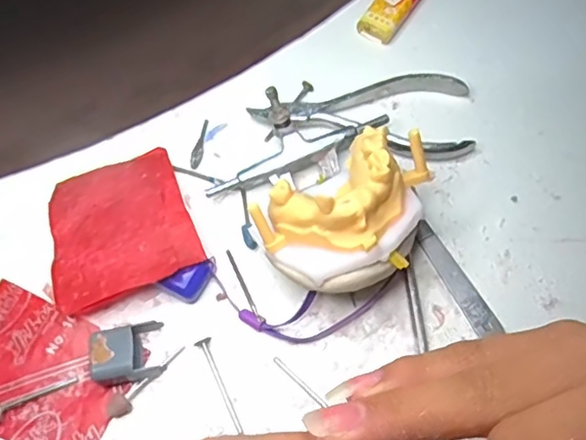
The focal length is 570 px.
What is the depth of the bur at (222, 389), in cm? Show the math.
Opposite edges: (200, 339), (244, 432)
Physical size ≈ 4.6 cm
Size in the image = √((244 - 200)² + (432 - 339)²) = 103 px
Depth = focal length × physical size / size in the image = 570 × 4.6 / 103 = 25.5 cm
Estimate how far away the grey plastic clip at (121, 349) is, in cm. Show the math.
Opposite edges: (89, 367), (162, 367)
Physical size ≈ 3.3 cm
Size in the image = 162 - 89 = 73 px
Depth = focal length × physical size / size in the image = 570 × 3.3 / 73 = 25.8 cm
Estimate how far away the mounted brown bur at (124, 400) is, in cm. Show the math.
Opposite edges: (107, 402), (183, 352)
Physical size ≈ 4.1 cm
Size in the image = √((183 - 107)² + (402 - 352)²) = 91 px
Depth = focal length × physical size / size in the image = 570 × 4.1 / 91 = 25.7 cm
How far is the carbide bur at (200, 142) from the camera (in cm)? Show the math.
Opposite edges: (205, 119), (193, 169)
Physical size ≈ 2.8 cm
Size in the image = √((205 - 193)² + (169 - 119)²) = 51 px
Depth = focal length × physical size / size in the image = 570 × 2.8 / 51 = 31.3 cm
